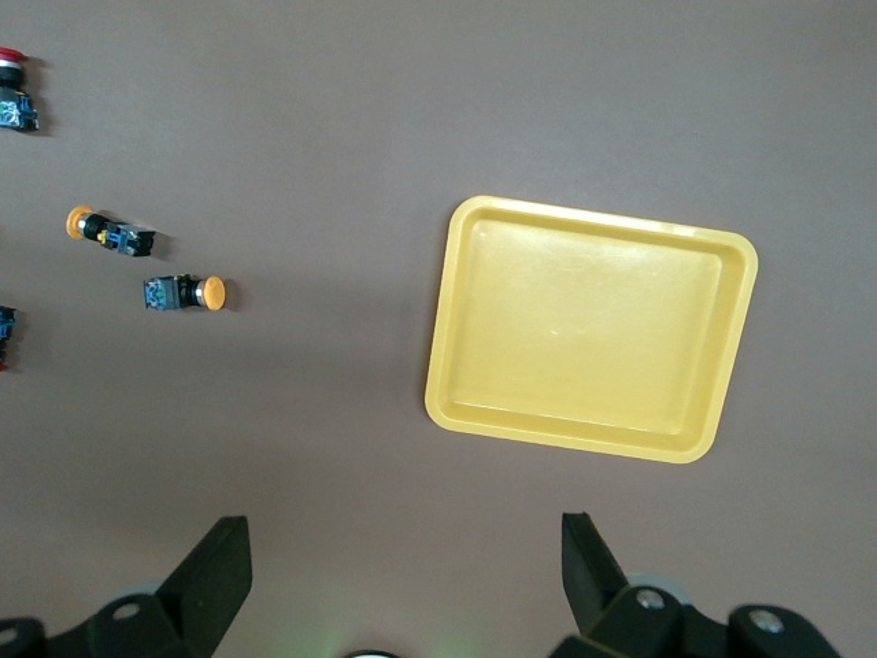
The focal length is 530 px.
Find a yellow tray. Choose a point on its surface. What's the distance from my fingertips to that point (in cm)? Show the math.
Where the fingertips would meet: pixel (406, 524), depth: about 16.4 cm
Yellow tray: pixel (589, 328), depth: about 60.9 cm
Ahead = object depth - fingertip depth = 60.9 - 16.4 = 44.5 cm
Right of the fingertips: about 18.1 cm
Down from the fingertips: about -6.3 cm
Straight-line distance = sqrt(ahead^2 + right^2 + down^2) = sqrt(44.5^2 + 18.1^2 + (-6.3)^2) = 48.5 cm
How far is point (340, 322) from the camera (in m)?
0.617
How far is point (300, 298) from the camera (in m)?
0.614
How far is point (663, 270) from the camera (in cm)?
59.4
